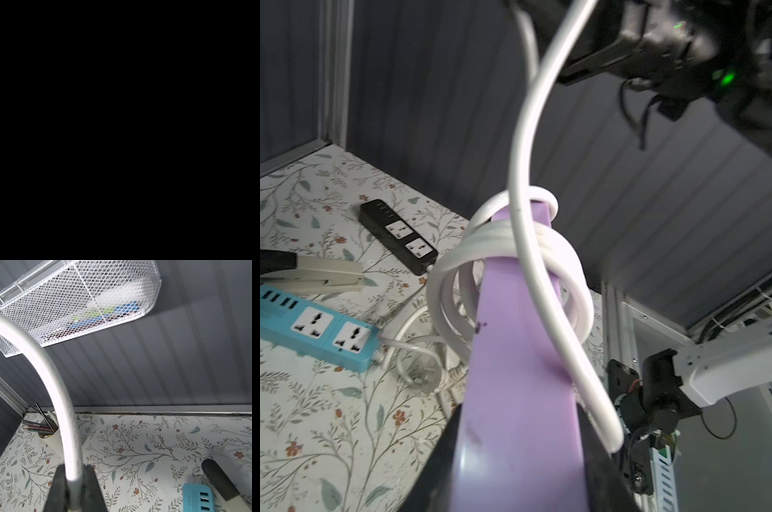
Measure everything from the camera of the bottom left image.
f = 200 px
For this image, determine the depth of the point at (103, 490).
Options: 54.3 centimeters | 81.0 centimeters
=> 54.3 centimeters
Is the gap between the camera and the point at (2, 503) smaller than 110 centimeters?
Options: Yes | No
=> Yes
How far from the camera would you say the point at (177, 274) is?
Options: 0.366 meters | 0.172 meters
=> 0.366 meters
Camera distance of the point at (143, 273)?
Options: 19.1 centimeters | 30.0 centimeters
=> 30.0 centimeters
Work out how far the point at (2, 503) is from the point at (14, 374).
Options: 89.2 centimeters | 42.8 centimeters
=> 42.8 centimeters
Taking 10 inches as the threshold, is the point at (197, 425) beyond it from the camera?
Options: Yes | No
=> Yes
